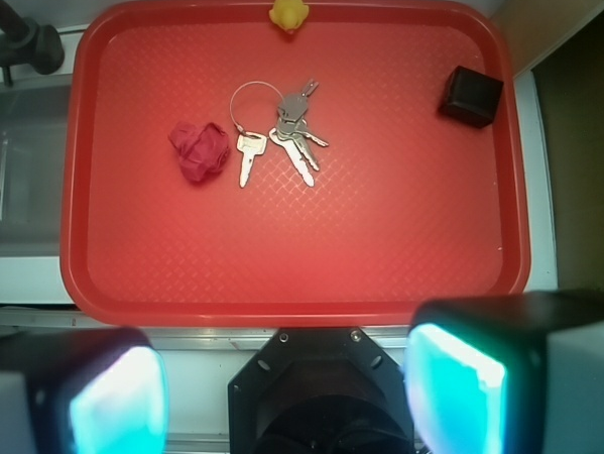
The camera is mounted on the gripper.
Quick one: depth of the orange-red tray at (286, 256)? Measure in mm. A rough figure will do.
Approximately 291 millimetres.
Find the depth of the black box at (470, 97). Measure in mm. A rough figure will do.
Approximately 294 millimetres.
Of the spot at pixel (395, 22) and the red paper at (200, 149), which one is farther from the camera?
The spot at pixel (395, 22).
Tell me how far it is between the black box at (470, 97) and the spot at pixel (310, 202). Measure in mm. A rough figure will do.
Approximately 171 millimetres.
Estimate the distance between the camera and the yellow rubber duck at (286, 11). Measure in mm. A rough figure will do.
Approximately 297 millimetres.
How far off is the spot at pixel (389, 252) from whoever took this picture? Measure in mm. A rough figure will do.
Approximately 296 millimetres.
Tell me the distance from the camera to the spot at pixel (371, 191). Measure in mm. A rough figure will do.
Approximately 301 millimetres.
